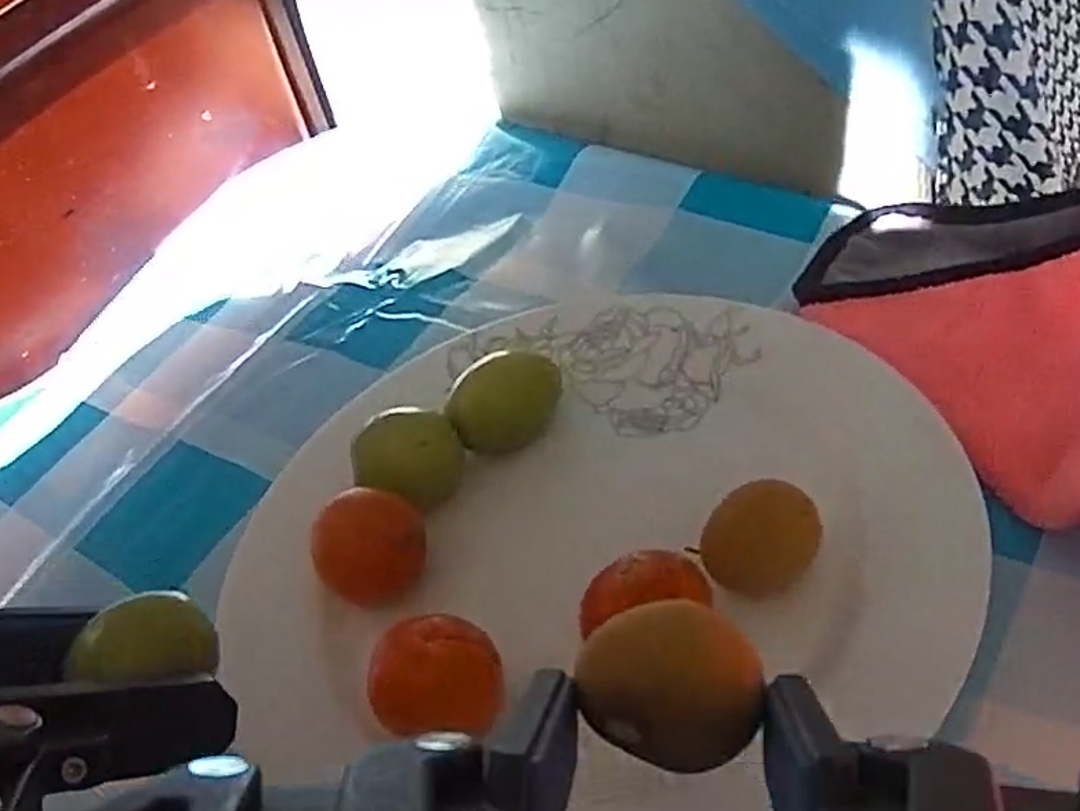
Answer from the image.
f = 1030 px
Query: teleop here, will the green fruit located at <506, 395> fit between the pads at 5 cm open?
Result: yes
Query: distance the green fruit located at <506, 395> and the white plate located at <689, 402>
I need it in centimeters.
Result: ~5.5 cm
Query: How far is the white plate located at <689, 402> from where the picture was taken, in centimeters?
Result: 30.9 cm from the camera.
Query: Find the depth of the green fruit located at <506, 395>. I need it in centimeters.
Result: Around 29.7 cm.
